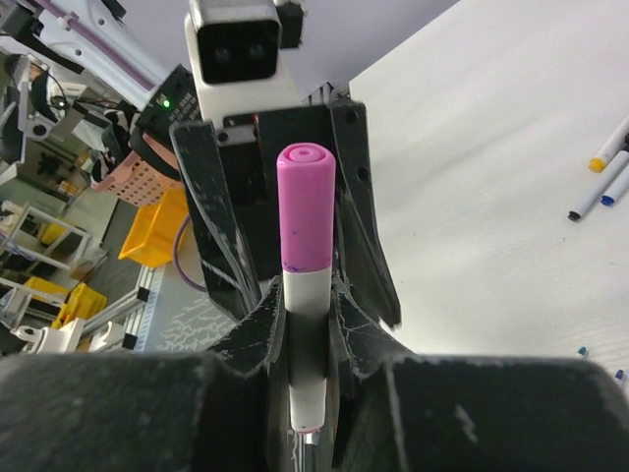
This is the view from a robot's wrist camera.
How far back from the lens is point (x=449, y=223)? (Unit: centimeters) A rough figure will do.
Approximately 42 cm

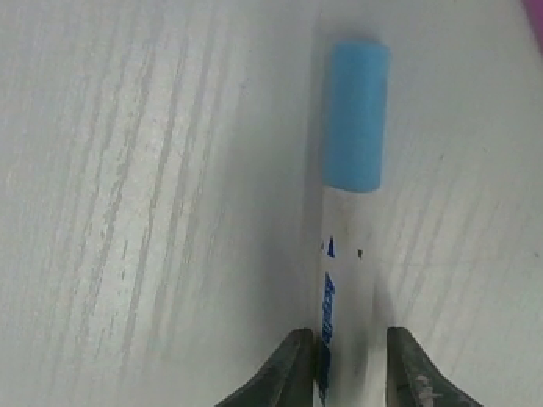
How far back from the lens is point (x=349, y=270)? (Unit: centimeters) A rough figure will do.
Approximately 14 cm

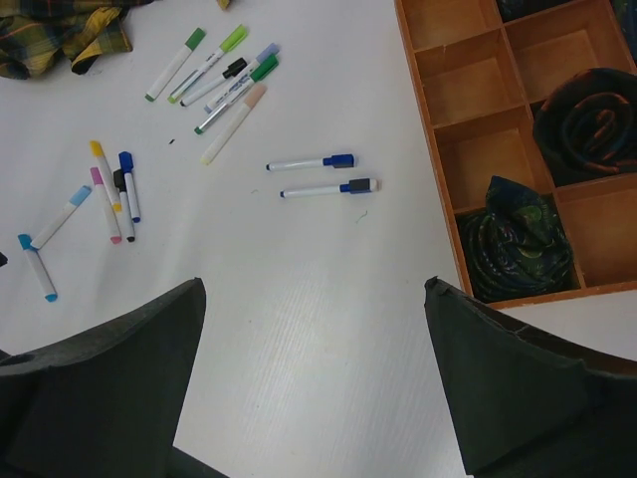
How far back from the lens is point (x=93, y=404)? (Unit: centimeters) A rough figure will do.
Approximately 7 cm

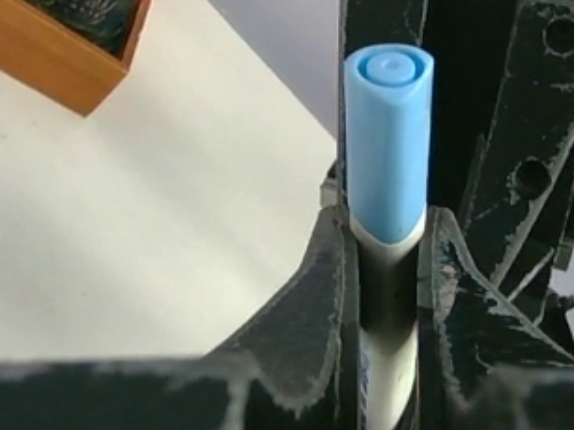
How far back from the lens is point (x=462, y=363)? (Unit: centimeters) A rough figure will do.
Approximately 7 cm

